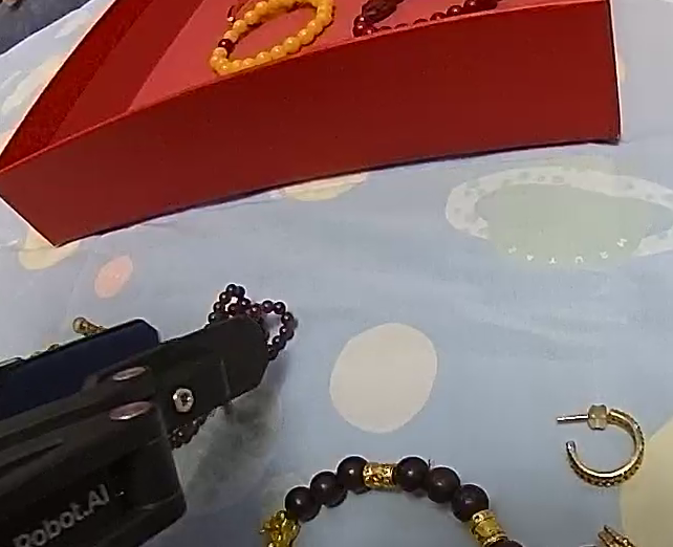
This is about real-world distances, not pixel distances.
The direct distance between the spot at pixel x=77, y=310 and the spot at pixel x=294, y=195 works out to 3.9 inches.
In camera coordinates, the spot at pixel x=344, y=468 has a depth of 5.9 inches.
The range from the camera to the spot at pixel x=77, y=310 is 9.6 inches.
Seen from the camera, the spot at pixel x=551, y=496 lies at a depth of 5.0 inches.
